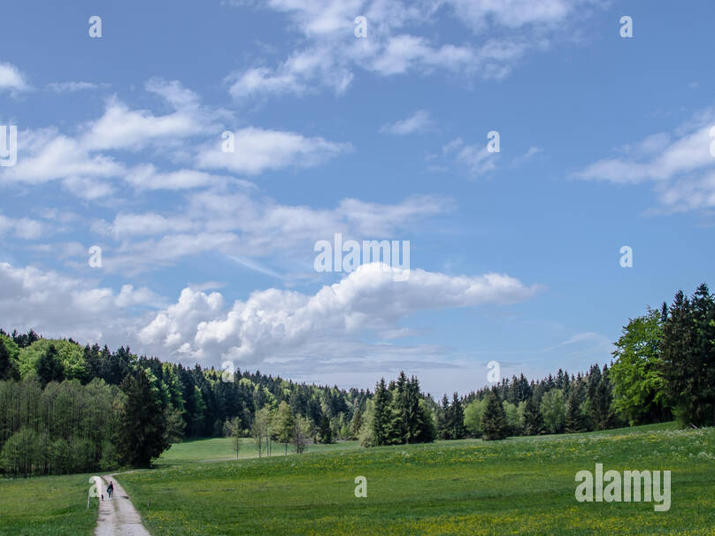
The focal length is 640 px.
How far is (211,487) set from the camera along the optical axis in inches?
2190

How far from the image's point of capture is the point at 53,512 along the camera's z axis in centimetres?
3828

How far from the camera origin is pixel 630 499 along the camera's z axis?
33.4 meters

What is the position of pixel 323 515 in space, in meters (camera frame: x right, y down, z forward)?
(-1.78, 12.94, 33.07)

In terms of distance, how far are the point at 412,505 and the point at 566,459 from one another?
87.2 feet

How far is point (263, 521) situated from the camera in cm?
3125

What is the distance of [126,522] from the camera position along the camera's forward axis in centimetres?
3217

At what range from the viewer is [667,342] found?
78068 millimetres

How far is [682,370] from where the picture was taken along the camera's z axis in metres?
75.8

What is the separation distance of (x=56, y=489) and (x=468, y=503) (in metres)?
43.7

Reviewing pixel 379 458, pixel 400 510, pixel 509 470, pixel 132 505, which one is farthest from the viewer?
pixel 379 458

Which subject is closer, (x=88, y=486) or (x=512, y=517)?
(x=512, y=517)

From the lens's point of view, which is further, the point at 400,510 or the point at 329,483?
the point at 329,483

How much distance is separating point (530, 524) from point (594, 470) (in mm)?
24035

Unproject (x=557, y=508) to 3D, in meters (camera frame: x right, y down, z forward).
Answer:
(9.93, 11.97, 31.44)

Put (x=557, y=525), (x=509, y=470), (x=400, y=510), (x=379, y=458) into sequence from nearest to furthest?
(x=557, y=525)
(x=400, y=510)
(x=509, y=470)
(x=379, y=458)

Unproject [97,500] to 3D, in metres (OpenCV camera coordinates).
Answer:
(-18.64, 16.70, 45.61)

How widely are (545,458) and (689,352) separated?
93.8 feet

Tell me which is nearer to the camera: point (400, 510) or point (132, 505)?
point (400, 510)

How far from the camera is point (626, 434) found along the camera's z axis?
72987 mm

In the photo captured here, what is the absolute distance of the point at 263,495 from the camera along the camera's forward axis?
152 ft

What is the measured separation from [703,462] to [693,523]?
25.9m

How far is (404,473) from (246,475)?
1790cm
